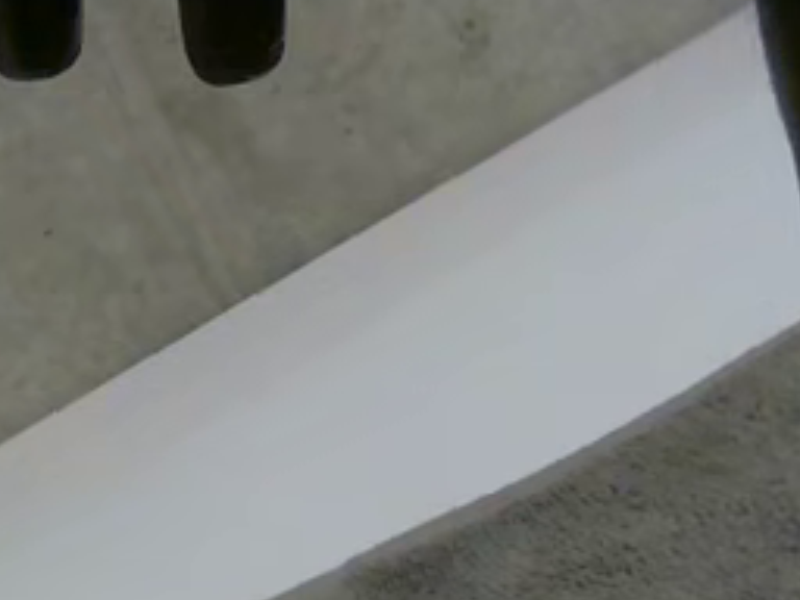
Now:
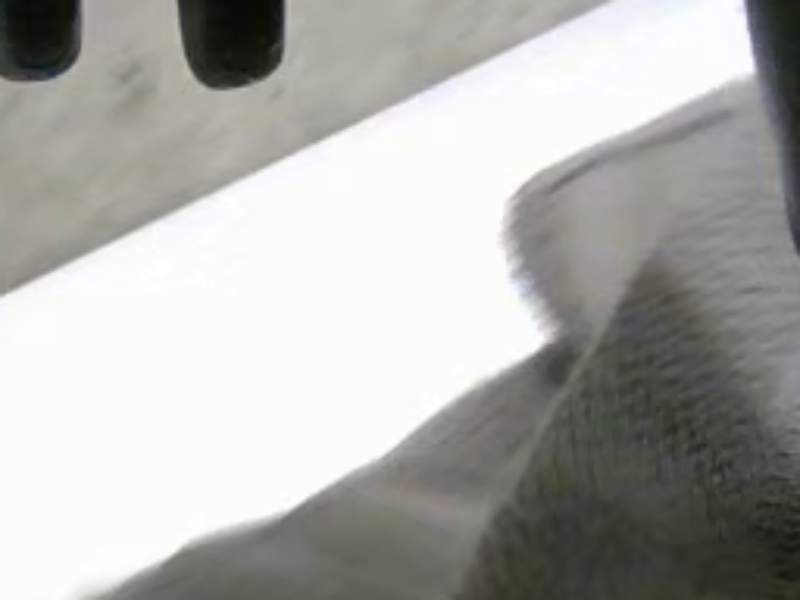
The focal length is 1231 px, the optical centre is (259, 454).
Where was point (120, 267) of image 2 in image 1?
[480, 196]
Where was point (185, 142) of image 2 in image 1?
[515, 82]
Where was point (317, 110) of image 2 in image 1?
[627, 46]
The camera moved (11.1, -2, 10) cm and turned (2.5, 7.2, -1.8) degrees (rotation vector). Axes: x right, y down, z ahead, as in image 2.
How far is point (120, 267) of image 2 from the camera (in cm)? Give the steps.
Match in image 1: (480, 196)
Lens distortion: small
Without the rotation = (480, 196) rotated by (-2.5, -7.2, 1.8) degrees = (329, 260)
Shift in x = 329 − 120 = 209 px
Pixels from centre = 329 − 259 = 70 px
Depth = (focal length × move right − pixels from centre × move ahead) / shift = (1231 × 11.1 − 70 × 10) / 209 = (13664.1 − 700) / 209 = 12964.1 / 209 = 62.0 cm
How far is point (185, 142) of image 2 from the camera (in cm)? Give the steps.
Match in image 1: (515, 82)
Lens distortion: small
Without the rotation = (515, 82) rotated by (-2.5, -7.2, 1.8) degrees = (365, 152)
Shift in x = 365 − 185 = 180 px
Pixels from centre = 365 − 259 = 106 px
Depth = (focal length × move right − pixels from centre × move ahead) / shift = (1231 × 11.1 − 106 × 10) / 180 = (13664.1 − 1060) / 180 = 12604.1 / 180 = 70.0 cm
